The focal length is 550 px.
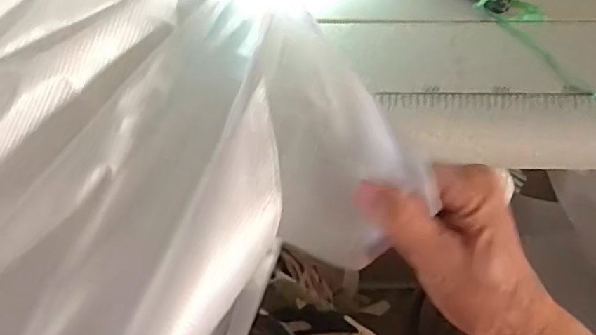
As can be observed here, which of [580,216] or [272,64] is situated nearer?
[272,64]

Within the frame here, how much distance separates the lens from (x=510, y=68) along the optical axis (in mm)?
386

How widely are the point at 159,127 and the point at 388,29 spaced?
18.3 cm

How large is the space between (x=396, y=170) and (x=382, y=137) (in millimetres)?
21

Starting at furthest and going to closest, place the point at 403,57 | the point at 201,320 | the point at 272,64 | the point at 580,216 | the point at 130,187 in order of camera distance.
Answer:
the point at 580,216 → the point at 403,57 → the point at 272,64 → the point at 130,187 → the point at 201,320

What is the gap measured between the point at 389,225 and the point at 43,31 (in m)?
0.243

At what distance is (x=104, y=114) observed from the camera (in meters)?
0.327

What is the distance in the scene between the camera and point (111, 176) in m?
0.315

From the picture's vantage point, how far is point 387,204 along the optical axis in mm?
276

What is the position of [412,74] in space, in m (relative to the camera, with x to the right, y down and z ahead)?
(0.082, -0.066, 0.384)

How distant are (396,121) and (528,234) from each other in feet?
2.140

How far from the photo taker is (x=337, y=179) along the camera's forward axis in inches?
12.58

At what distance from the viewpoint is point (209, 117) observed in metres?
0.345

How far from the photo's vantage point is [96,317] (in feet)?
0.958

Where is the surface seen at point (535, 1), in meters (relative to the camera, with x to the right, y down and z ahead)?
(0.184, -0.128, 0.406)

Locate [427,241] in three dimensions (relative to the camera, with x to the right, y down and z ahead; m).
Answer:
(0.063, 0.035, 0.269)

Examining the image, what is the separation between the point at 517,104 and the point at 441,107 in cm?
5.3

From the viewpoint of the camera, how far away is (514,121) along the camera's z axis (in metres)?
0.372

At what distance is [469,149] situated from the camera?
374mm

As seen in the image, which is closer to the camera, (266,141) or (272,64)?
(266,141)

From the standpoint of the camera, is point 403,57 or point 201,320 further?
point 403,57

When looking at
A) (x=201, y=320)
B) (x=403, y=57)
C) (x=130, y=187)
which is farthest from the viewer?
(x=403, y=57)

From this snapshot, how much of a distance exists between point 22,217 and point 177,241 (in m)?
0.095
